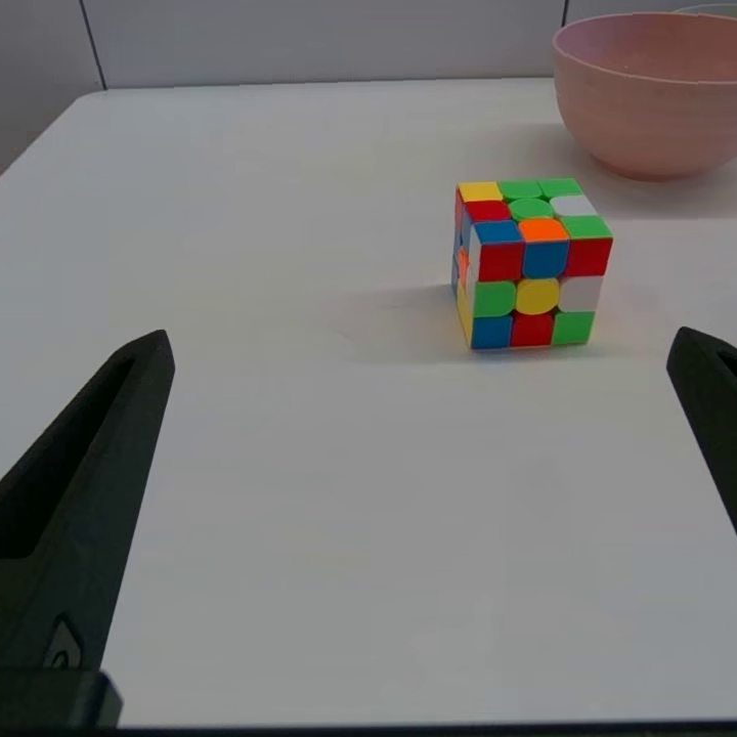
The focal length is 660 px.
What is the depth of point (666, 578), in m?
0.211
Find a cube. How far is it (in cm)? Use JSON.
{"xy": [531, 242], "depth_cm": 26.4}
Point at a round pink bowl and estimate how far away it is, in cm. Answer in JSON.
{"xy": [659, 85], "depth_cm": 34.6}
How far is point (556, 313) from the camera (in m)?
0.289
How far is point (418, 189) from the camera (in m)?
0.423
